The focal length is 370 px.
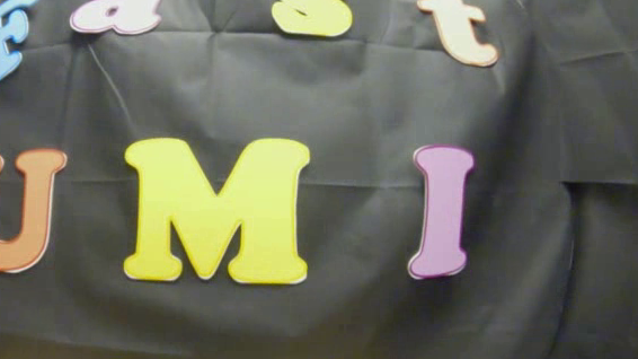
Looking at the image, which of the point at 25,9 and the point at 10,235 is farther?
the point at 25,9

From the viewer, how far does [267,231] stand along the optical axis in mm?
656

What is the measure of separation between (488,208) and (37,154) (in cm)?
101.3

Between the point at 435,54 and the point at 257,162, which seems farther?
the point at 435,54

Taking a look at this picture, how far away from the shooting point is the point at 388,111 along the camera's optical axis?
804 mm

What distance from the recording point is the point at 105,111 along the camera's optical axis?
24.57 inches

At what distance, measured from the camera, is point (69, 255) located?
555mm

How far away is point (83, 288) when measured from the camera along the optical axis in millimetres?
550

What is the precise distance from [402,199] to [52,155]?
72.2cm

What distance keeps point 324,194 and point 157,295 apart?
38.8 centimetres

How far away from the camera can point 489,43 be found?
0.970 meters

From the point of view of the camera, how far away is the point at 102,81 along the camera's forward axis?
63.2 cm

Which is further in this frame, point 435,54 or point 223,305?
point 435,54

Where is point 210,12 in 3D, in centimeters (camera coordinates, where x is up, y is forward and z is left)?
(46.2, 76.2, 22.5)

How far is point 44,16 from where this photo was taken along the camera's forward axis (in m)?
0.620

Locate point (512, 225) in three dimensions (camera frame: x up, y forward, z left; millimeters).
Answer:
(-105, 835, -506)

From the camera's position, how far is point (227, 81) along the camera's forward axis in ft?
2.374

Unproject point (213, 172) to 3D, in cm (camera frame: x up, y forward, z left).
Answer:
(1.8, 66.6, 19.7)

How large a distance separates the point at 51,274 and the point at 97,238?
0.451 feet

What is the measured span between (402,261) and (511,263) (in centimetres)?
34.0

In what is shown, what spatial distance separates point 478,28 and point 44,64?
1189 millimetres
